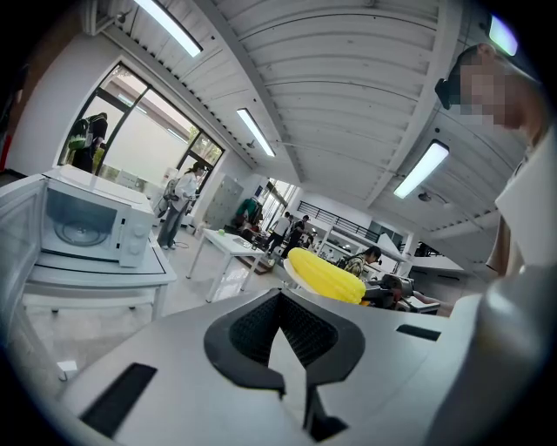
Find the corn and give the pixel. Not visible? Then just say "N/A". Answer: [324, 275]
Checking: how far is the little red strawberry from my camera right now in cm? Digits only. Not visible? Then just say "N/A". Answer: N/A
Is pixel [321, 179] or pixel [281, 186] the nearer one? Answer: pixel [321, 179]
700 cm — is pixel [202, 213] closer than that to the camera? Answer yes or no. Answer: yes
